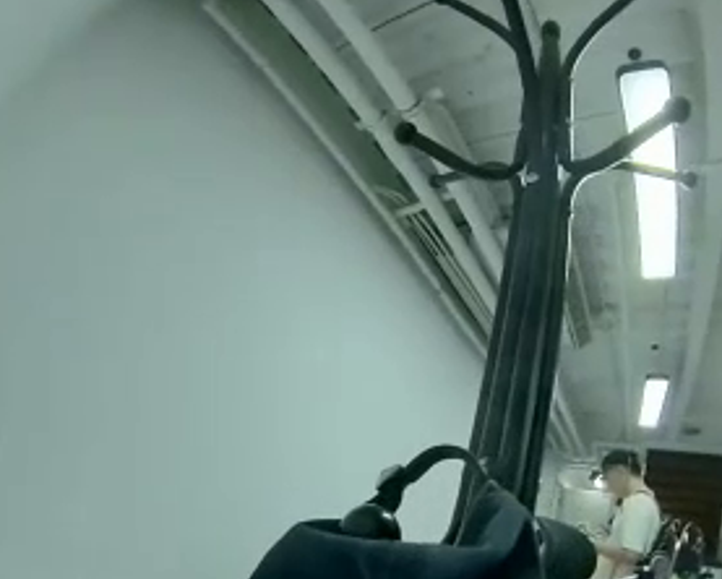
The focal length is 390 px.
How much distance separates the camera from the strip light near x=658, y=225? Around 161.6 centimeters.
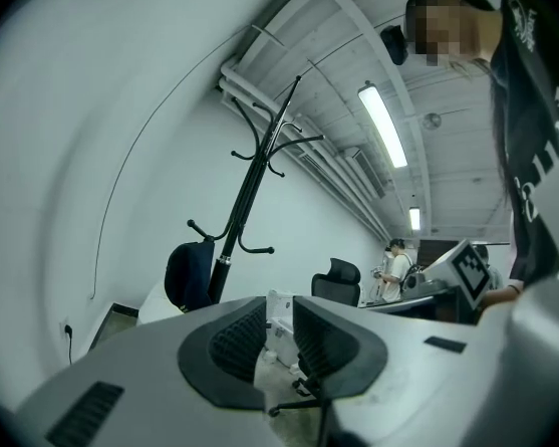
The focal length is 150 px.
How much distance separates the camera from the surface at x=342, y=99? Around 138.4 centimeters.
